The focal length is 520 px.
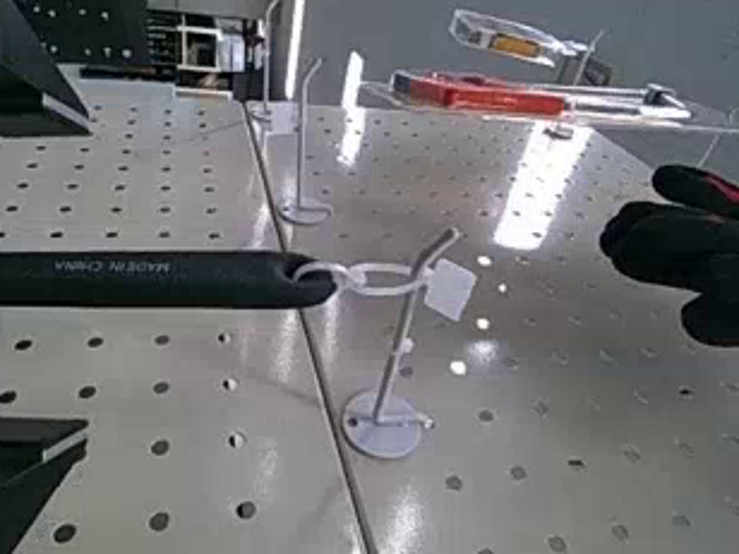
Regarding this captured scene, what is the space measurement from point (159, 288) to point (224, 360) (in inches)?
4.04

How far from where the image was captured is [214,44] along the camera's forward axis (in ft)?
22.17

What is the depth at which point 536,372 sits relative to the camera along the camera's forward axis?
0.27 meters

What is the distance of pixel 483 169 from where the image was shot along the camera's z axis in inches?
18.62

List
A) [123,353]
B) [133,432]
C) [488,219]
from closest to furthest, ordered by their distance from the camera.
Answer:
1. [133,432]
2. [123,353]
3. [488,219]

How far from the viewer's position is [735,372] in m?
0.30

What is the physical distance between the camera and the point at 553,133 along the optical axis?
594 mm

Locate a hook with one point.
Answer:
(387, 384)

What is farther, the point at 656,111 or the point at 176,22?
the point at 176,22

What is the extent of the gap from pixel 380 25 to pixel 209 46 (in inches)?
158.06

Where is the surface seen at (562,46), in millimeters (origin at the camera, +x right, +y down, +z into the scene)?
(183, -221, 514)

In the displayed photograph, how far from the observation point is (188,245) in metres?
0.29

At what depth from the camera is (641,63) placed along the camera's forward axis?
5.769 feet

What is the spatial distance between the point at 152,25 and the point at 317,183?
20.260ft

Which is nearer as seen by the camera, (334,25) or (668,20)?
(668,20)

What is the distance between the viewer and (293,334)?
253 millimetres

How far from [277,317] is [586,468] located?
0.507 feet

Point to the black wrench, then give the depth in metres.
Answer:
(125,279), 0.131 metres

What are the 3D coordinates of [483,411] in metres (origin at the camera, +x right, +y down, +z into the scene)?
(0.051, 0.061, 0.240)
